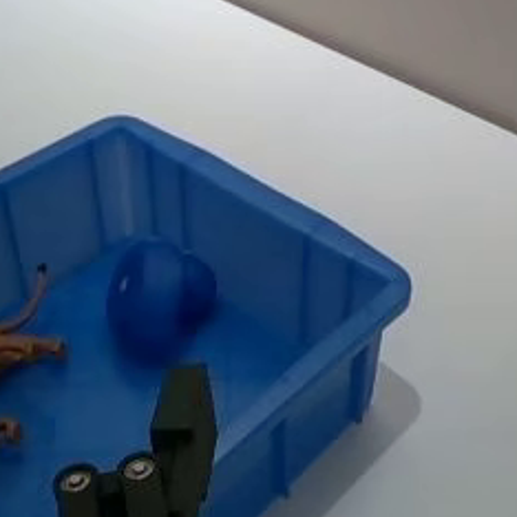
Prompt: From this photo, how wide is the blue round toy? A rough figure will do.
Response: 4 centimetres

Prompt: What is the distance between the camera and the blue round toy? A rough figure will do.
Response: 38 centimetres

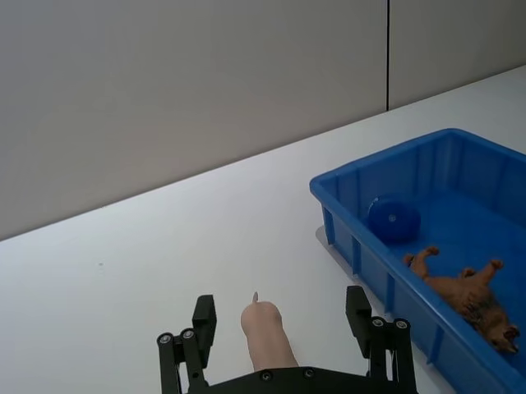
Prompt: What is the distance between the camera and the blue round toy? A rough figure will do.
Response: 30 centimetres

